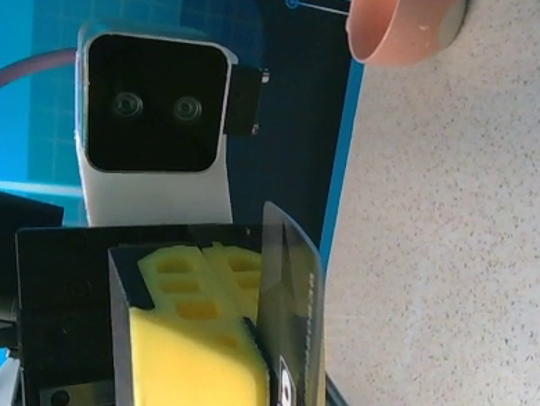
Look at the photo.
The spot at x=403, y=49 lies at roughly 0.495 m from the camera.
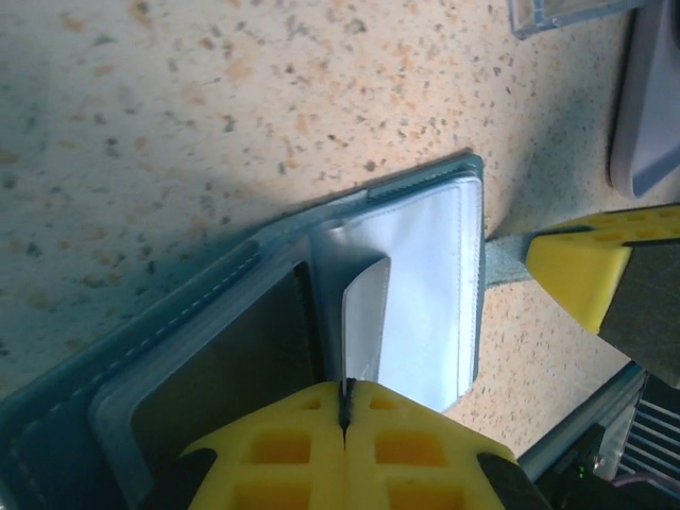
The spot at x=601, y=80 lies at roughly 0.217 m from the camera.
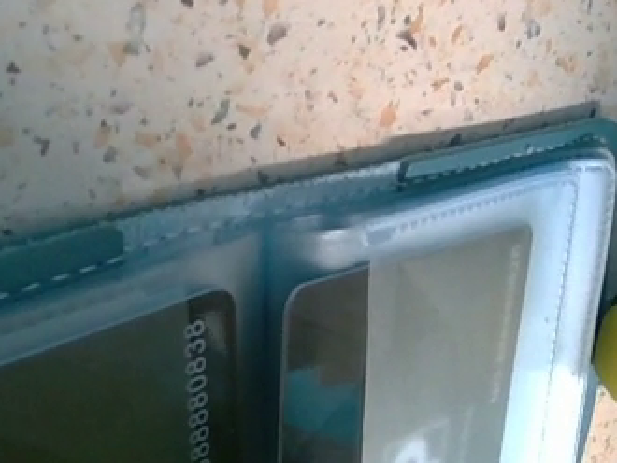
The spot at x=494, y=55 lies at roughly 0.114 m from the camera.
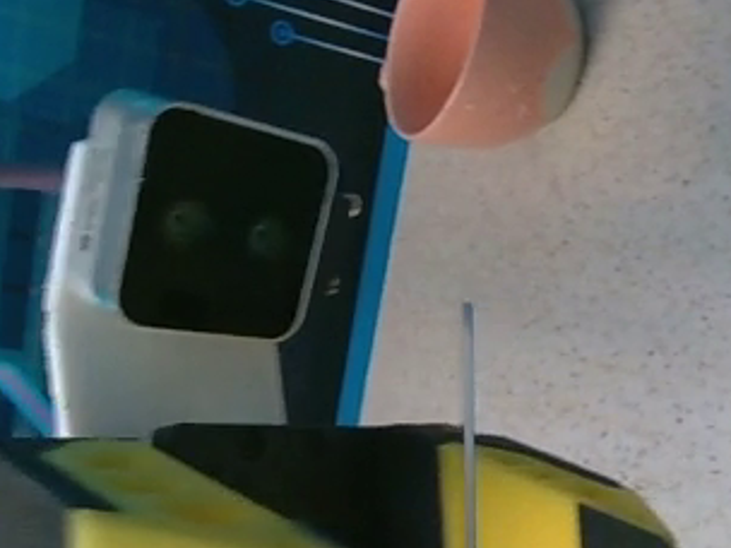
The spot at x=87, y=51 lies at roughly 0.724 m from the camera.
